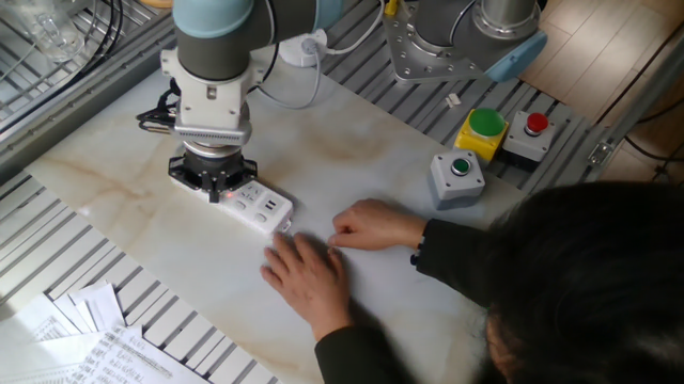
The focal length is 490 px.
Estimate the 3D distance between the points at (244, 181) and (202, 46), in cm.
27.7
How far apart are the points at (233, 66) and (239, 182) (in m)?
0.248
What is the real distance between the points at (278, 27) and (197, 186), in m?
0.308
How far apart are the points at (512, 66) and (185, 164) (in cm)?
57.0
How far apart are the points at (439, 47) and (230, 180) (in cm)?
51.6
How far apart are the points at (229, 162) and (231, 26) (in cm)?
22.6
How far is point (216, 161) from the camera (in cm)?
64.7
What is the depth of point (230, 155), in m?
0.648
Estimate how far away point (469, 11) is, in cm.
88.3
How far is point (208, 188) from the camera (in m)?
0.739
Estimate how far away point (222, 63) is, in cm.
50.9
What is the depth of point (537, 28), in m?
0.824
